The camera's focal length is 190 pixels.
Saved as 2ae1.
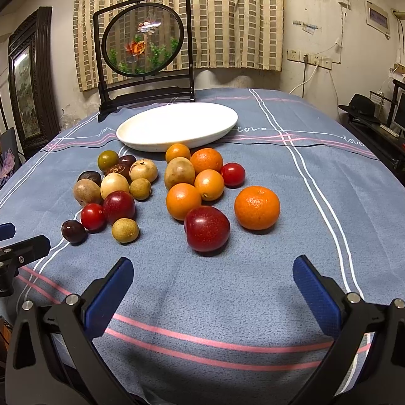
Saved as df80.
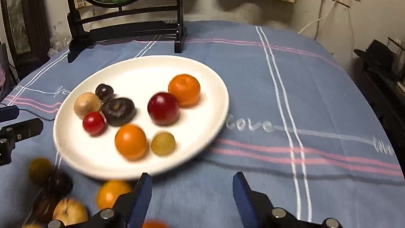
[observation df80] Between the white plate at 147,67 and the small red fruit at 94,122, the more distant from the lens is the white plate.
